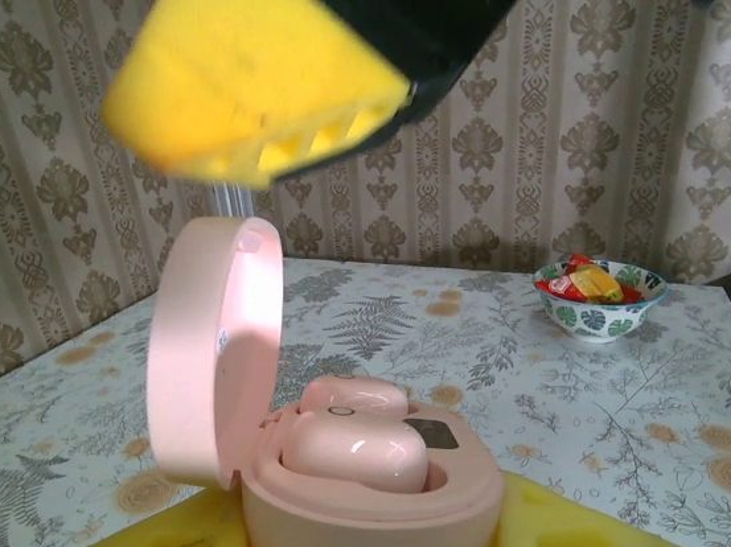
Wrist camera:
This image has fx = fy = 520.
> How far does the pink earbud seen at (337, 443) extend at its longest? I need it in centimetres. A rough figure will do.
2 cm.
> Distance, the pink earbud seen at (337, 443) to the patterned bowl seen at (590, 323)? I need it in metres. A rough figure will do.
0.46 m.
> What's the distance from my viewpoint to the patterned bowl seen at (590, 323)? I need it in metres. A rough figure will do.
0.48 m.
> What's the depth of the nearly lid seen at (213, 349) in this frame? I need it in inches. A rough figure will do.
2 in.
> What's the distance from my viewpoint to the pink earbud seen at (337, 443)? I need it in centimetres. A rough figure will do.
7 cm.
